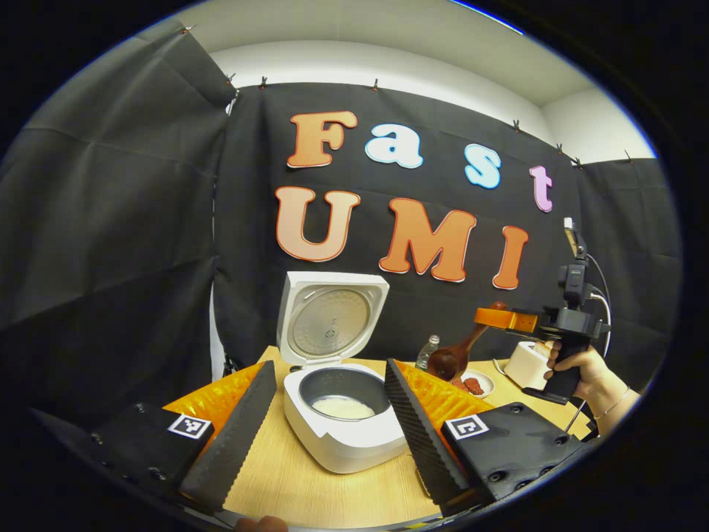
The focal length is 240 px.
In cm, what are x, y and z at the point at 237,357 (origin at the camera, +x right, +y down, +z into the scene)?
(-55.1, 50.4, 95.1)

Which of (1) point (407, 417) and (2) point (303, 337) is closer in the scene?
(1) point (407, 417)

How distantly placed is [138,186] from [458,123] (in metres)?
1.181

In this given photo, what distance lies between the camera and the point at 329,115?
2.499ft

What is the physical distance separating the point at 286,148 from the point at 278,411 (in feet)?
3.256

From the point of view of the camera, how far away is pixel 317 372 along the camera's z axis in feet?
1.501

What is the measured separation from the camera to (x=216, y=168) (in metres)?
0.754

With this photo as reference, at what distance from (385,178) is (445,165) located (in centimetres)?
25.7

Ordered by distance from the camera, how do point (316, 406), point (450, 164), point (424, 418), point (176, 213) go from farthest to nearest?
point (450, 164)
point (176, 213)
point (316, 406)
point (424, 418)

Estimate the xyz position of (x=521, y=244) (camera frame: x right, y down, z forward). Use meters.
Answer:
(0.726, -0.108, 0.830)

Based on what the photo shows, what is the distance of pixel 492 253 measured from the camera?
2.739 feet

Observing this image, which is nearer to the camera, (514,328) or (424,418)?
(424,418)

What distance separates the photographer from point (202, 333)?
0.836 m

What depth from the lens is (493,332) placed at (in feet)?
2.883

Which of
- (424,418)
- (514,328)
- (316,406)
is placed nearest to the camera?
(424,418)

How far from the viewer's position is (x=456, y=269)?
2.746 feet

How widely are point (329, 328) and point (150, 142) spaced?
0.755 metres

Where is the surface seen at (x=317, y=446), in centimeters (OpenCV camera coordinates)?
(-5.1, 35.4, 29.0)

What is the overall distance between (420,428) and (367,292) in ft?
1.232

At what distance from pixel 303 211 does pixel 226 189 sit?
1.145 ft

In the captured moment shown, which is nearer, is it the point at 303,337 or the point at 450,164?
the point at 303,337

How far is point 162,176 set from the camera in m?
0.480

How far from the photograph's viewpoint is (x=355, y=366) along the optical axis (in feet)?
1.601
